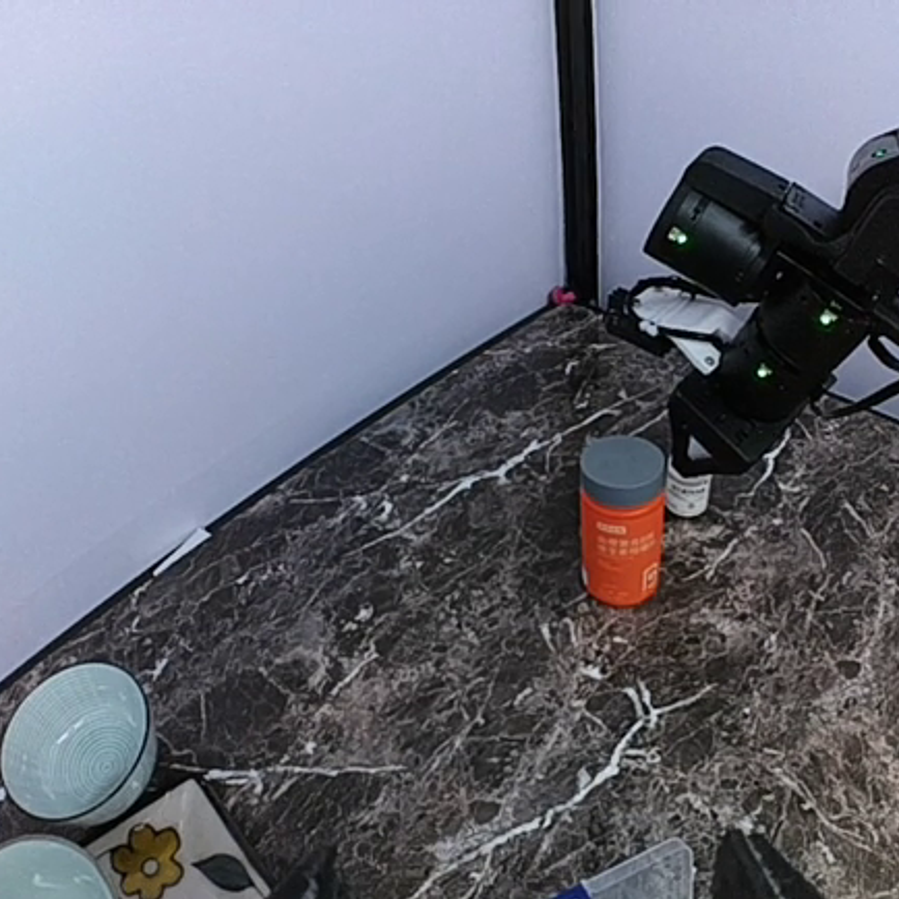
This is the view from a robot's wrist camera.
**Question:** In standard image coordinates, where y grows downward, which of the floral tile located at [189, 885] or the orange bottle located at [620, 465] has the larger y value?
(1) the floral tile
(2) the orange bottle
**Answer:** 1

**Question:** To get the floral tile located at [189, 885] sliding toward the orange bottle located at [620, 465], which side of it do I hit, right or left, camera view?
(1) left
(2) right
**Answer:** 1

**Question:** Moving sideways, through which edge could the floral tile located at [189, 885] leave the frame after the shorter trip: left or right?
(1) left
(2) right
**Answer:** 1

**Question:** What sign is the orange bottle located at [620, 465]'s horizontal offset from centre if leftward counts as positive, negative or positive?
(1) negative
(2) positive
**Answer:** 1

